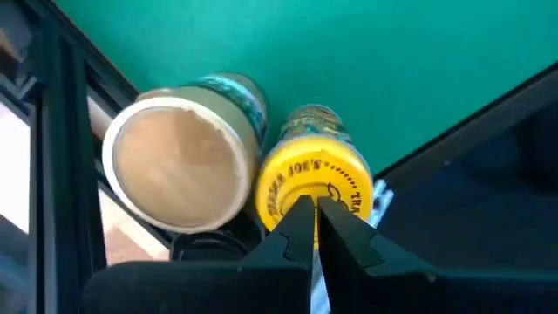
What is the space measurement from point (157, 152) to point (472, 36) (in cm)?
20.7

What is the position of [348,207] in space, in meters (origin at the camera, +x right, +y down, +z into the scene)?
(0.026, 0.018, 0.109)

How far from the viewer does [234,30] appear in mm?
190

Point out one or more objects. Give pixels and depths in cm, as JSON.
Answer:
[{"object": "tan-capped jar", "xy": [179, 161], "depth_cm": 10.7}, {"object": "yellow-capped jar", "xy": [316, 185], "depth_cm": 10.7}]

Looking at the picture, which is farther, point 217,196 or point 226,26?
point 226,26

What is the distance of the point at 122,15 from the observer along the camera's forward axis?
0.189 metres

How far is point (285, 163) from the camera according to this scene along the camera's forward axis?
0.107 m

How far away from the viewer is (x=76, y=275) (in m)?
0.111

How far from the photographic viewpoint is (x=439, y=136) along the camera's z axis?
216 mm

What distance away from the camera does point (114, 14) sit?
0.619ft

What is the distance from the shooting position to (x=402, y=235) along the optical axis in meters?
0.255

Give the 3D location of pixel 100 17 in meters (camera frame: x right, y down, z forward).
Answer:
(-0.123, -0.096, 0.190)

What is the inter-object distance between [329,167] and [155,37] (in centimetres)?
16.2

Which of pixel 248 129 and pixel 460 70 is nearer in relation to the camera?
pixel 248 129

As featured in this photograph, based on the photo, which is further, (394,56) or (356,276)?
(394,56)

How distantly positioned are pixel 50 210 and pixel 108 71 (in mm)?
117

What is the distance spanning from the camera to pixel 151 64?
0.661ft
